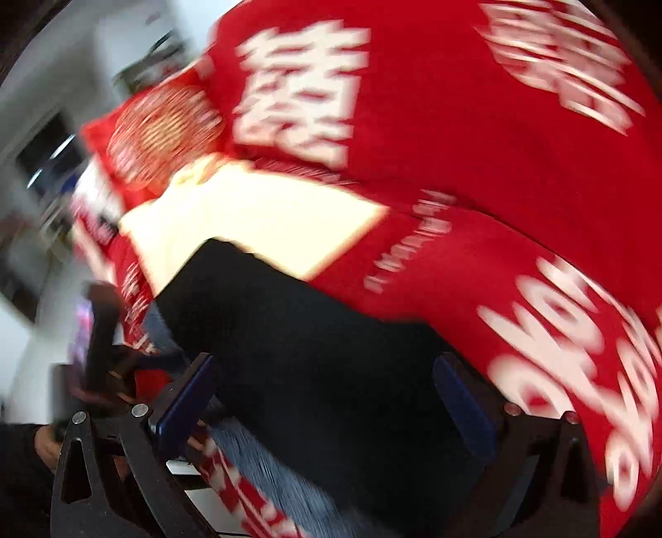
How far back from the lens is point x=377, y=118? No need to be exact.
approximately 13 inches
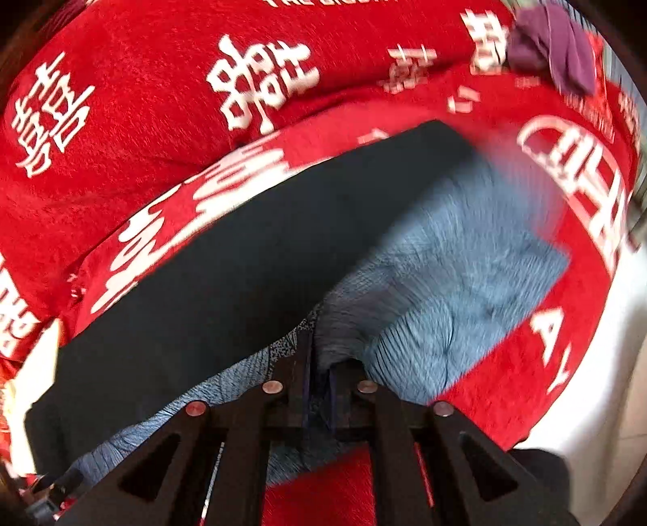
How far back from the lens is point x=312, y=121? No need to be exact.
approximately 15 inches
